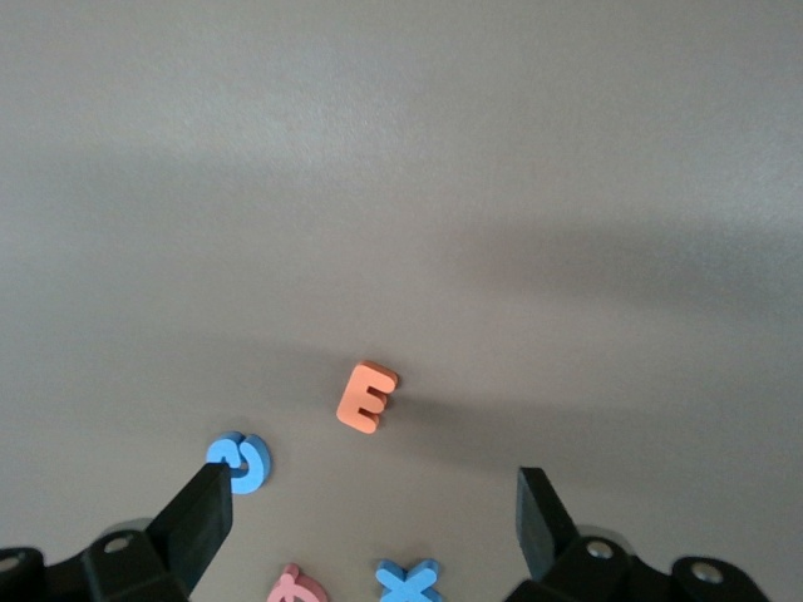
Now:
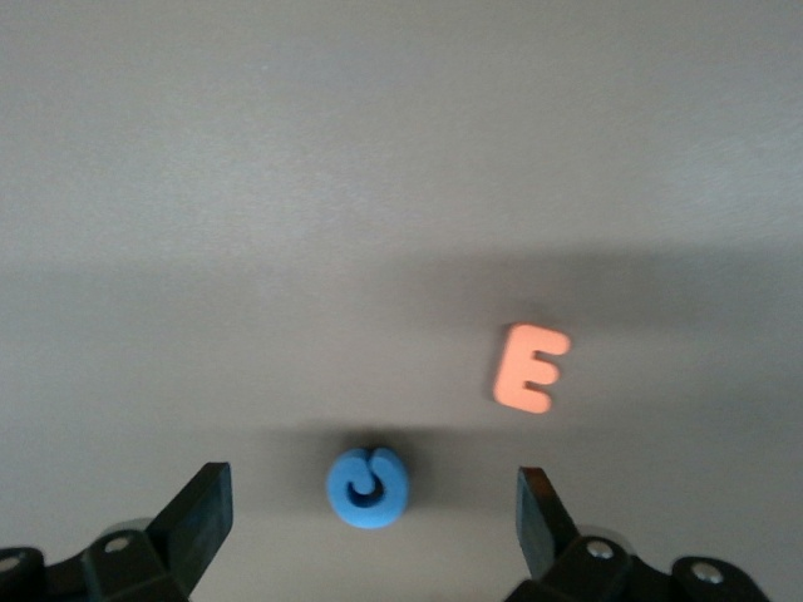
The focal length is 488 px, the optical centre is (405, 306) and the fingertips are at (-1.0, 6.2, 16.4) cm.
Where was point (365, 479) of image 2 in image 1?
[235, 457]
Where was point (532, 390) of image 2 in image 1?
[365, 416]
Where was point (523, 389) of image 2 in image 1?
[358, 413]
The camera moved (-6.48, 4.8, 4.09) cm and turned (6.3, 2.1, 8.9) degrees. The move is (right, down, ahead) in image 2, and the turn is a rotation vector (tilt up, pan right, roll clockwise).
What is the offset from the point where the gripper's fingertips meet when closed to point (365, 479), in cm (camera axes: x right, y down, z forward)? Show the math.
Same point in image 1: (235, 457)
Lens distortion: small
Corrected for the turn = (235, 457) rotated by (-6.3, -2.1, -8.9) degrees = (238, 548)
Parallax in x = 238 - 365 = -127 px
Pixels from centre = 238 - 405 = -167 px
Depth = (focal length × move right - pixels from centre × move ahead) / parallax = (488 × (-6.48) - (-167) × 4.09) / (-127) = (-3162.24 - (-683.03)) / (-127) = -2479.21 / (-127) = 19.5 cm
Right of the camera = (x - centre x) × depth / focal length = (365 - 405) × 19.5 / 488 = -1.6 cm
Down from the camera = (y - centre y) × depth / focal length = (479 - 306) × 19.5 / 488 = 6.9 cm
From the fingertips = (right, down, depth) - fingertips = (-1.6, 6.9, 19.5) - (-1.0, 6.2, 16.4) = (-0.6, 0.7, 3.1) cm
Between the fingers? no
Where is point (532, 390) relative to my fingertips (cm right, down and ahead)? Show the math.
Same point in image 1: (365, 416)
Lens distortion: small
Corrected for the turn = (365, 416) rotated by (-6.3, -2.1, -8.9) degrees = (368, 481)
Parallax in x = 368 - 532 = -164 px
Pixels from centre = 368 - 405 = -37 px
Depth = (focal length × move right - pixels from centre × move ahead) / parallax = (488 × (-6.48) - (-37) × 4.09) / (-164) = (-3162.24 - (-151.33)) / (-164) = -3010.91 / (-164) = 18.4 cm
Right of the camera = (x - centre x) × depth / focal length = (532 - 405) × 18.4 / 488 = 4.8 cm
Down from the camera = (y - centre y) × depth / focal length = (390 - 306) × 18.4 / 488 = 3.2 cm
From the fingertips = (right, down, depth) - fingertips = (4.8, 3.2, 18.4) - (-1.0, 6.2, 16.4) = (5.8, -3.0, 2.0) cm
Between the fingers? no
